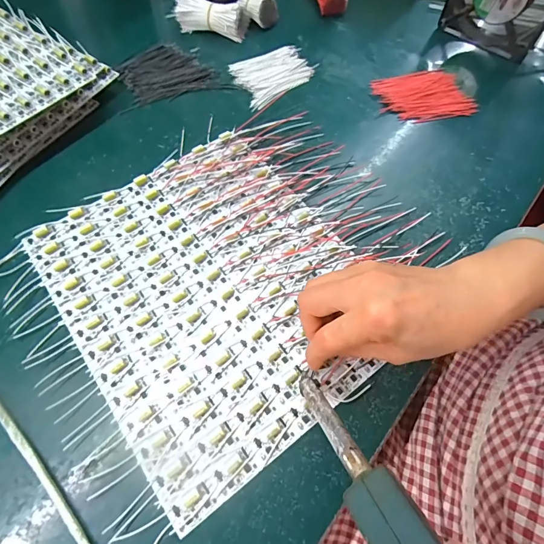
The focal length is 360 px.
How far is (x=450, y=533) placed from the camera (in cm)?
28.2

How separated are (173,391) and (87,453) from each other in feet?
0.236

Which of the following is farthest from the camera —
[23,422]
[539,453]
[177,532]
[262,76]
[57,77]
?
[262,76]

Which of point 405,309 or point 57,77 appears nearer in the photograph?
point 405,309

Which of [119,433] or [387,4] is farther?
[387,4]

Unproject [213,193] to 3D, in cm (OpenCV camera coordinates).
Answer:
(-5.9, -7.9, 36.1)

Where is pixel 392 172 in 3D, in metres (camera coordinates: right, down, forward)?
(0.129, -0.106, 0.382)

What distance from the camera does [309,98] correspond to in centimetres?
42.7

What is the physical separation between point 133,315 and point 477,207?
1.134ft

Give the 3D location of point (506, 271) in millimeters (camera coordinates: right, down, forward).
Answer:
(161, 0, 245)

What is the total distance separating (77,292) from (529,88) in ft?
1.842

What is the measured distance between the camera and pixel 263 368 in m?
0.290

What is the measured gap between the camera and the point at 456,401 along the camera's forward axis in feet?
1.039

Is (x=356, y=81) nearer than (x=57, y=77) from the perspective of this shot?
No

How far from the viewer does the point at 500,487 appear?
0.263 meters

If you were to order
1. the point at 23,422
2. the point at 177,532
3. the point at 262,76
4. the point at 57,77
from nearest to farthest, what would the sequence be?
the point at 177,532, the point at 23,422, the point at 57,77, the point at 262,76

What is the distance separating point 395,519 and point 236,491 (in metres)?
0.133

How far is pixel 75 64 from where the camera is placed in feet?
1.220

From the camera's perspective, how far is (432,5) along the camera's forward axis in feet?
1.672

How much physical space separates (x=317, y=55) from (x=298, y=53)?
0.085 feet

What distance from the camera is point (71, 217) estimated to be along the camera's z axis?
344mm

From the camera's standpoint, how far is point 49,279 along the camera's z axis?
31.7 centimetres

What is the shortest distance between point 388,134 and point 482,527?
1.236 ft
